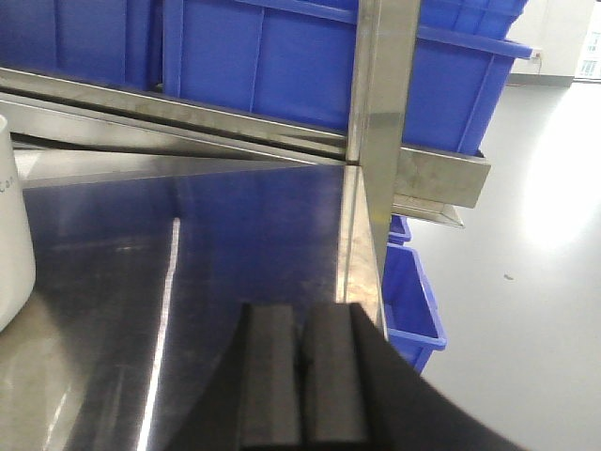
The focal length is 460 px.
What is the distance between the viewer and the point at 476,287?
1.807 m

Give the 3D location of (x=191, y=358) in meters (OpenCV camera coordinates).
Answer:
(-0.064, 0.087, 0.276)

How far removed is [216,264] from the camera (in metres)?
0.369

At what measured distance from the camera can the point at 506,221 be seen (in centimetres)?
233.2

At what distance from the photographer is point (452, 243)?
2.103 m

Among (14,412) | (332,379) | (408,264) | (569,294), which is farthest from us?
(569,294)

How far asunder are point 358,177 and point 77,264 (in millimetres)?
313

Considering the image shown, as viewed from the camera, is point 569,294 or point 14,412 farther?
point 569,294

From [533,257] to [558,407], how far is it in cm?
86.6

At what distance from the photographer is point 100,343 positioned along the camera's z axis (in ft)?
0.928

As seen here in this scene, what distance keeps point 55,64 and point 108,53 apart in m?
0.070

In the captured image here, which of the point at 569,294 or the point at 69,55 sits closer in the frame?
the point at 69,55

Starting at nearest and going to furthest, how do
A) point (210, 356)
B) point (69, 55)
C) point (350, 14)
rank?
1. point (210, 356)
2. point (350, 14)
3. point (69, 55)

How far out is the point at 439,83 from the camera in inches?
24.14

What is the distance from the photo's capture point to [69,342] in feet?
0.926

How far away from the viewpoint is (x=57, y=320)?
0.979 feet

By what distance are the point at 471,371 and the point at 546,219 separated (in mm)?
1295

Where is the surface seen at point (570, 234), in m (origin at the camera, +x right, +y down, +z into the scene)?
(1.290, 0.117, 2.256)

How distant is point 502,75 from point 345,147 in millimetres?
222

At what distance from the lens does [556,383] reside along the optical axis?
1370 mm

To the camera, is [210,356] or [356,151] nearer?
[210,356]

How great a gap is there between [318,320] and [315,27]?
0.539m

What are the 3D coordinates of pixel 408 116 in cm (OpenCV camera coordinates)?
(14.6, -12.7, 63.1)
